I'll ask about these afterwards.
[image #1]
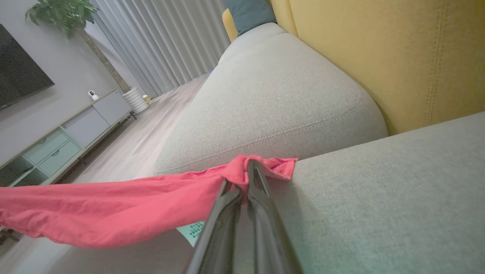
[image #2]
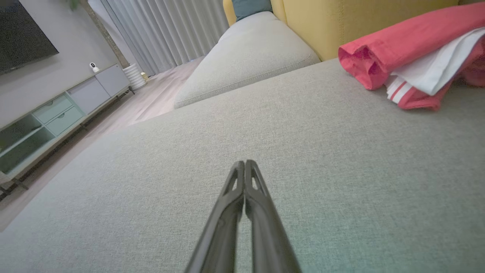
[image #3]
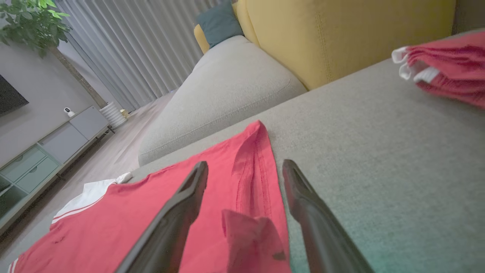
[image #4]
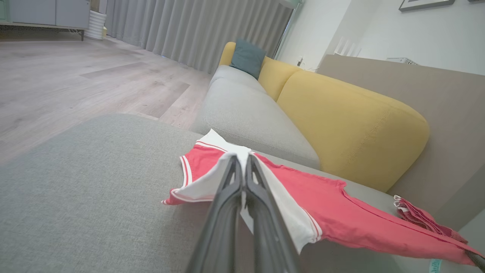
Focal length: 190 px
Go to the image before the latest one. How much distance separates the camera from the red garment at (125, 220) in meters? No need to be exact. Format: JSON {"result_m": 0.2}
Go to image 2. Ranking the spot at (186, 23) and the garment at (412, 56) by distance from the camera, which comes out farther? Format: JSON {"result": "spot at (186, 23)"}
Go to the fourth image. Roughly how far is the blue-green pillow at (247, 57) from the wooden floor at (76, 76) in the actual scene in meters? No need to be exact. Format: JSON {"result_m": 2.0}
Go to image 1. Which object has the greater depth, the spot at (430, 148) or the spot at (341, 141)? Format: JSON {"result": "spot at (341, 141)"}
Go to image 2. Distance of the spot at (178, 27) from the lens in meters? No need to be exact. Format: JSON {"result_m": 3.3}
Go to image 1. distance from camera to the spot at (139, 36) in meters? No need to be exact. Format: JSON {"result_m": 3.1}
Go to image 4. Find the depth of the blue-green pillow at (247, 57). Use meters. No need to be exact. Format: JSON {"result_m": 2.6}
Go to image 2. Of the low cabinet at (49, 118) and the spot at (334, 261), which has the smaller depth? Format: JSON {"result": "spot at (334, 261)"}
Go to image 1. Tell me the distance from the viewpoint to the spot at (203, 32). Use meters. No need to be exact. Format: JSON {"result_m": 3.0}
